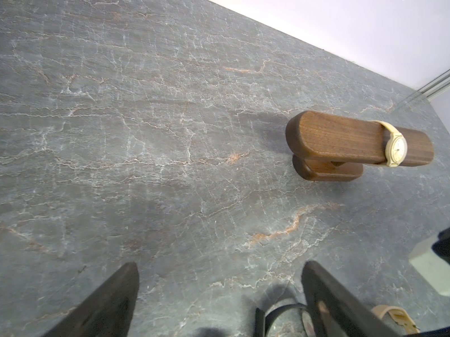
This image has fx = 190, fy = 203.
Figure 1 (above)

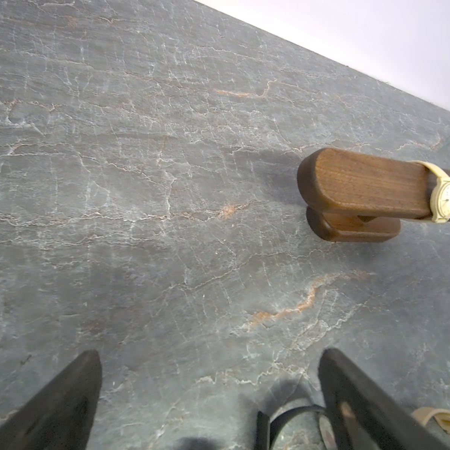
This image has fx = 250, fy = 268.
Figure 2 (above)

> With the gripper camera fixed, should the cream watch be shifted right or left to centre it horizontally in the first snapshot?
left
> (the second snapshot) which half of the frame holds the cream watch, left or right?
right
